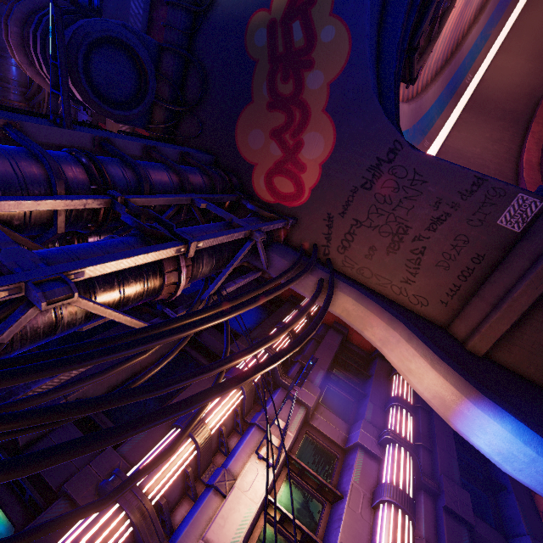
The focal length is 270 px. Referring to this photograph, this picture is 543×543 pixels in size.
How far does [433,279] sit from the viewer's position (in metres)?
8.88

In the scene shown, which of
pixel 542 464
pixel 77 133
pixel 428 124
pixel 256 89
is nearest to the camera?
pixel 542 464

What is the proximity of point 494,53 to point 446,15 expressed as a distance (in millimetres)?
27388

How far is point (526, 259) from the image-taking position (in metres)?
7.46

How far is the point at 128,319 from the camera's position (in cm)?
462

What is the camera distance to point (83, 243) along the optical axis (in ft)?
15.4

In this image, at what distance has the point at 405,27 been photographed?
1120 cm

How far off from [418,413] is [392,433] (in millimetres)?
3258

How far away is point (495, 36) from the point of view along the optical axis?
3225cm

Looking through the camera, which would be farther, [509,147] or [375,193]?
[509,147]

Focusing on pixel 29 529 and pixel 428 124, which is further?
pixel 428 124

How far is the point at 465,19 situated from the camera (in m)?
27.5

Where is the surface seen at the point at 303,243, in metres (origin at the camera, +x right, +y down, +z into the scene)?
(1.24, -1.08, 10.60)

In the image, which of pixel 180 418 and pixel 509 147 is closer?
pixel 180 418

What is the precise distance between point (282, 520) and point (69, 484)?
427cm

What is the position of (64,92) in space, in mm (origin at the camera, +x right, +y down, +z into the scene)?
(-4750, -4126, 6242)

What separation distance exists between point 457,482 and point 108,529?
8960 mm

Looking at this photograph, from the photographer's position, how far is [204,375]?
4.11 metres

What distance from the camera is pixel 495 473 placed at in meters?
9.09

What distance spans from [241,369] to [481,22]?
45.5 meters

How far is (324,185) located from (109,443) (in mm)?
9149

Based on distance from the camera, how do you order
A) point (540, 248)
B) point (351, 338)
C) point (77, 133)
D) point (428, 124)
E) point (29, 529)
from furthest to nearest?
1. point (428, 124)
2. point (351, 338)
3. point (540, 248)
4. point (77, 133)
5. point (29, 529)

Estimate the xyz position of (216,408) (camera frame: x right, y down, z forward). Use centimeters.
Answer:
(-133, 332, 658)
